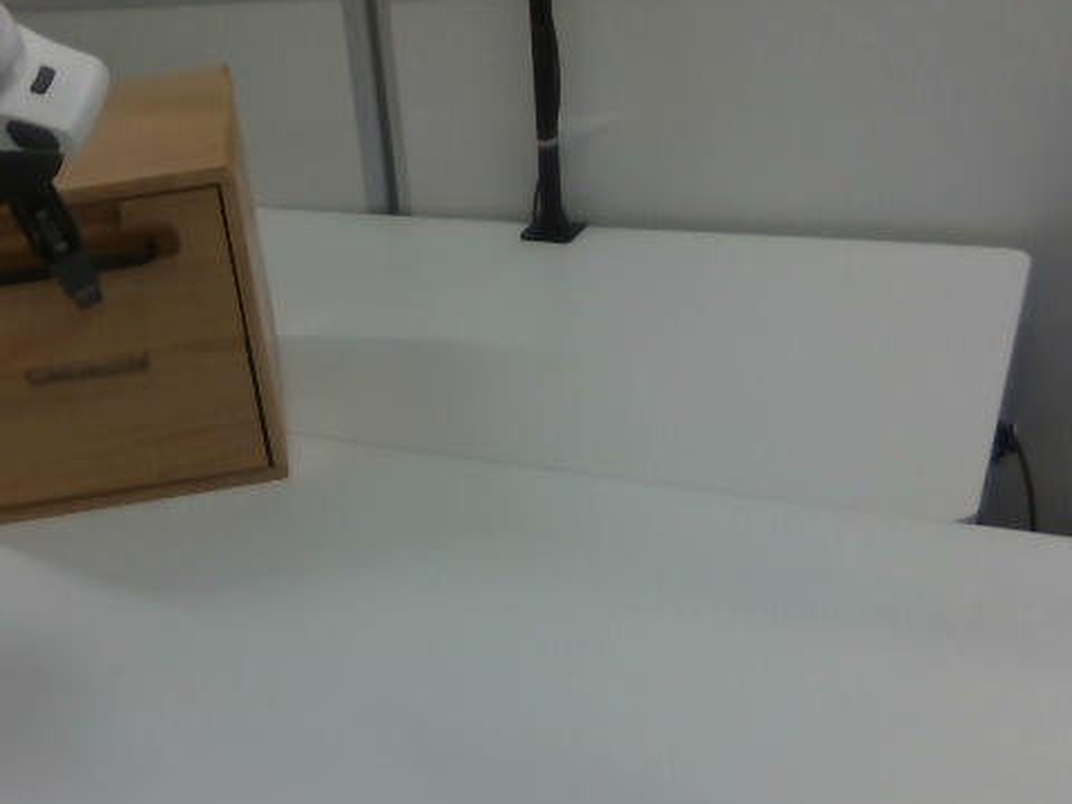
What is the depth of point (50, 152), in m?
0.910
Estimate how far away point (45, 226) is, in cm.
93.3
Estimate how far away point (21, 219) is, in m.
0.952
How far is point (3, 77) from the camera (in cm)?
83.3
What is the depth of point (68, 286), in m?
0.963
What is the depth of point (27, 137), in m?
0.850
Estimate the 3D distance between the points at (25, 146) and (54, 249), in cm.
8.6
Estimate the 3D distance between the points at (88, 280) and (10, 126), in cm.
15.1
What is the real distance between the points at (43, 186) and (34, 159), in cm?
2.3
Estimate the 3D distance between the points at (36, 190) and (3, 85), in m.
0.092
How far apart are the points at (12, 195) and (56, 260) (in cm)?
5.1
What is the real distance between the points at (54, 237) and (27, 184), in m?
0.040
